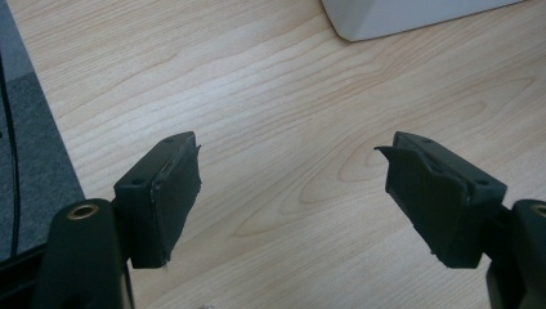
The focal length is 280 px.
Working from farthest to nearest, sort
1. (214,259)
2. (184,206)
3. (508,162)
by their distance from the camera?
(508,162) → (214,259) → (184,206)

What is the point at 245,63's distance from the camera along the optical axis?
0.20 meters

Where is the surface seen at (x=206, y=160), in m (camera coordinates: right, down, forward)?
(-0.044, 0.004, 0.184)

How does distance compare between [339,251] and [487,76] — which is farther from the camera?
[487,76]

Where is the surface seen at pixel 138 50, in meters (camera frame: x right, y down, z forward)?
(-0.096, -0.074, 0.197)

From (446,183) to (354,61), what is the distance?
0.508 ft

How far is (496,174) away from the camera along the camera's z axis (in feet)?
0.65

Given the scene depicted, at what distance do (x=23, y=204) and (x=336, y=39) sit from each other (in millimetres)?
988

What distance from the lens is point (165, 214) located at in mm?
78

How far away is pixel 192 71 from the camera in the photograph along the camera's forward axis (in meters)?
0.20

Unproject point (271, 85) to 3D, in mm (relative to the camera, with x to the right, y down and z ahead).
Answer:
(-2, -49, 199)

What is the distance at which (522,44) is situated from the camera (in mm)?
224

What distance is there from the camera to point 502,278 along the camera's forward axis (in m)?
0.07

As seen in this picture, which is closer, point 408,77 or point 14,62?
point 408,77

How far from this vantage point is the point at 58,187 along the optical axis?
0.81m

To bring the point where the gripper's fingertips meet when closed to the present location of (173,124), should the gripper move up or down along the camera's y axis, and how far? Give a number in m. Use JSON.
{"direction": "up", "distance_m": 0.022}

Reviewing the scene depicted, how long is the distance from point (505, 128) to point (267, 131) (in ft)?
0.59

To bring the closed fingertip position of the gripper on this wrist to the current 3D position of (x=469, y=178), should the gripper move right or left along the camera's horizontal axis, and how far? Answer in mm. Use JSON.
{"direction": "right", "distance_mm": 41}

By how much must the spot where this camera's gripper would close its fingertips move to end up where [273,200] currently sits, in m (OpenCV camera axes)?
(-0.010, 0.028, 0.070)

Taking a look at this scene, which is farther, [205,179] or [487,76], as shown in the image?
[487,76]

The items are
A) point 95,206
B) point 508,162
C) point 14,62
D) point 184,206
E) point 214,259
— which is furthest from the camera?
point 14,62

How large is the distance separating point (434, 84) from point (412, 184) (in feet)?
0.51

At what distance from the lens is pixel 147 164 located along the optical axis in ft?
0.27

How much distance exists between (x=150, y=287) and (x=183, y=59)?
0.15 m

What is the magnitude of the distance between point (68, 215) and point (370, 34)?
206 mm

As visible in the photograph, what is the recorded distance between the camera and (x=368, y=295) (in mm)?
173

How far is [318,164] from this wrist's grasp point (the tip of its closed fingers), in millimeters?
81
